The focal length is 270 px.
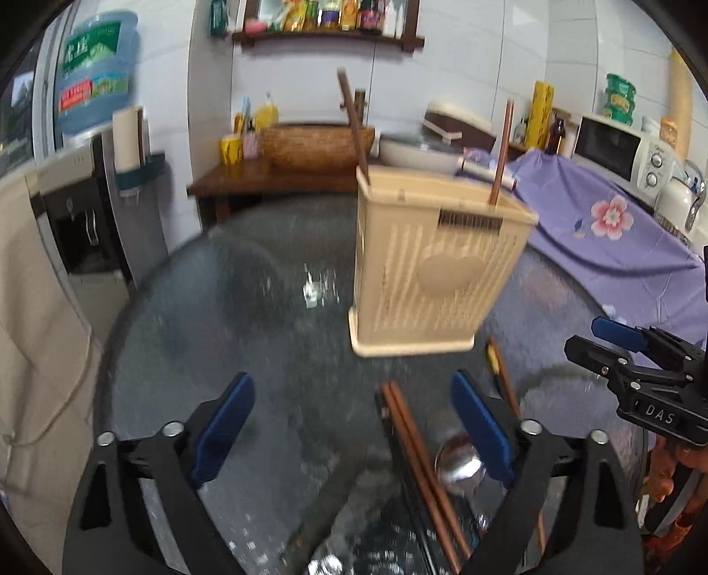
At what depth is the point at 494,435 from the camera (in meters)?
0.068

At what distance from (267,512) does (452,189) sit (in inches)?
12.07

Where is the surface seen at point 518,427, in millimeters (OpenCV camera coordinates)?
(51, 40, 66)

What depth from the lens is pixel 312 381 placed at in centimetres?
23.4

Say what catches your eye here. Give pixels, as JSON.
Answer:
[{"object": "glass table", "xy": [213, 283]}]

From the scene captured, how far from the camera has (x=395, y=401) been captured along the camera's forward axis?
0.217 m

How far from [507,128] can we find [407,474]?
0.320 meters

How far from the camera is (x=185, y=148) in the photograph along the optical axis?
24.98 inches

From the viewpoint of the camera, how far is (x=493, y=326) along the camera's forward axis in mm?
307

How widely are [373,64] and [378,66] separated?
0.021 metres

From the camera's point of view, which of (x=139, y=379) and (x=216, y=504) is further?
(x=139, y=379)

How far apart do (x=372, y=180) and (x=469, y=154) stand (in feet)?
2.636

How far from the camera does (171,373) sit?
0.216 m

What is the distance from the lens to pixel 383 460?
0.595ft

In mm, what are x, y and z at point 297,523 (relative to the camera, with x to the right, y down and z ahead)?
(-39, 157, 137)

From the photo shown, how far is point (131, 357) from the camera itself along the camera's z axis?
0.716 feet

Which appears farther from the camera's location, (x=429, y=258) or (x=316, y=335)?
(x=316, y=335)

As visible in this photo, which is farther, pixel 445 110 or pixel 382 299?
pixel 445 110
